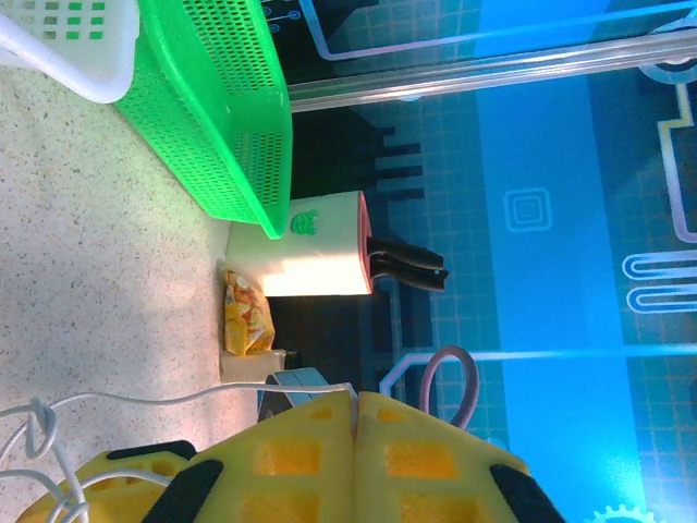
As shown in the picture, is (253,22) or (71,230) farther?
(253,22)

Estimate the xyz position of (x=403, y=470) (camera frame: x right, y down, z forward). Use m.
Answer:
(0.009, 0.035, 0.071)

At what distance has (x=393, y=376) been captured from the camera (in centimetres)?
73.3

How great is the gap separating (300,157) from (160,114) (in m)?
0.460

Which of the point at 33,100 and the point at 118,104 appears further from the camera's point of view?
the point at 118,104

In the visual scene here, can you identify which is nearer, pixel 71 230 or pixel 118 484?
pixel 118 484

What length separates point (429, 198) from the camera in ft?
2.512

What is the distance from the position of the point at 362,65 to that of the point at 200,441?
0.654 meters

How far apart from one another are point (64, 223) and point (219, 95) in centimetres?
34.8

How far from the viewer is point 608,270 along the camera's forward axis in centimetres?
69.2

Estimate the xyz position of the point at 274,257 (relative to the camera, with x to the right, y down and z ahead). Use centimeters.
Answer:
(-10.6, -0.5, 61.5)

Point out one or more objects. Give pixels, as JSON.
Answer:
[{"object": "white cable", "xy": [164, 400]}]

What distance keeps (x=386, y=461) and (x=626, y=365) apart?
756 mm

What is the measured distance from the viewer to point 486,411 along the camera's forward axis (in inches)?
27.49

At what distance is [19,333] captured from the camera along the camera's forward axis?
294 millimetres

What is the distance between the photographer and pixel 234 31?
1.799 ft

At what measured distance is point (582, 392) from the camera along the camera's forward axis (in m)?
0.675

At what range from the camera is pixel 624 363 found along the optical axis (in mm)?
669
